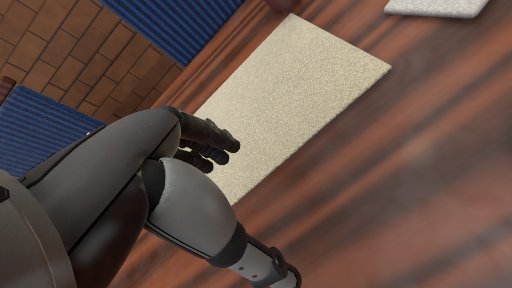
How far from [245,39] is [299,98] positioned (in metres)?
0.23

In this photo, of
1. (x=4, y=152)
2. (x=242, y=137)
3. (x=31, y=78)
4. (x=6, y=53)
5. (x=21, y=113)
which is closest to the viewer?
(x=242, y=137)

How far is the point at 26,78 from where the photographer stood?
62.29 inches

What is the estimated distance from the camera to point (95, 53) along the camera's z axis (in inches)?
64.38

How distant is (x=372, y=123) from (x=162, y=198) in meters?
0.21

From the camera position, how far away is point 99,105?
186.5cm

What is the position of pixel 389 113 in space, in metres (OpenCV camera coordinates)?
(0.126, -0.029, 0.223)

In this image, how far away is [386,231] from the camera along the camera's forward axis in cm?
18.5

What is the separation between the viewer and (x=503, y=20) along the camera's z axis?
0.20m

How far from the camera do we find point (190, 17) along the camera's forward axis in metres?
1.17

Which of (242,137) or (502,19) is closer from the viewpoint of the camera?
(502,19)

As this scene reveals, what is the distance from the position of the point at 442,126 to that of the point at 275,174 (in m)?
0.16

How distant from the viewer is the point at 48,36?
1.49 m

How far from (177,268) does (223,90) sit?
0.28 m

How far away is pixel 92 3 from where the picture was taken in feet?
4.80

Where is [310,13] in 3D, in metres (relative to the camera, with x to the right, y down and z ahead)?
(0.084, -0.200, 0.362)

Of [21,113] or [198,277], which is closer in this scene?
[198,277]

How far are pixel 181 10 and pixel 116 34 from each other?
765mm

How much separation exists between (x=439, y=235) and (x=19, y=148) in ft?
5.84

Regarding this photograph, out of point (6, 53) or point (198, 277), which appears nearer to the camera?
point (198, 277)

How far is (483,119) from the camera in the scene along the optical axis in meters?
0.18

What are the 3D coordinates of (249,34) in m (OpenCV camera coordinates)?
(-0.012, -0.209, 0.451)

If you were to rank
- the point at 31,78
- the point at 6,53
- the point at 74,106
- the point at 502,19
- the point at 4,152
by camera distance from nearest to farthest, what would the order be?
the point at 502,19
the point at 4,152
the point at 6,53
the point at 31,78
the point at 74,106
